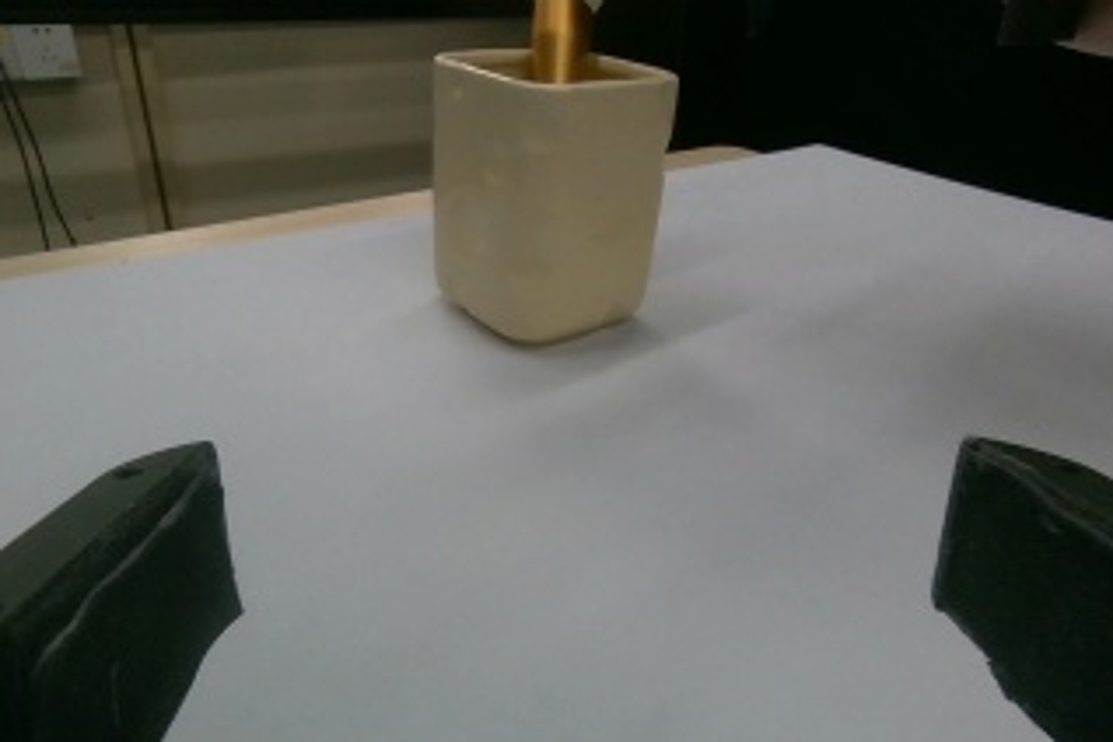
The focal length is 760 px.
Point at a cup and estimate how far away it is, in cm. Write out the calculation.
Position in the image: (551, 148)
Edge pixels: (556, 85), (556, 341)
Apparent size = 341 − 85 = 256 px
Real size ≈ 10.2 cm
Distance from the camera = focal length × real size ÷ apparent size = 760 × 10.2 ÷ 256 = 30.3 cm
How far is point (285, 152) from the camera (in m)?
1.509
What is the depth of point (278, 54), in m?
1.415
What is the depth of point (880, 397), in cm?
31.3
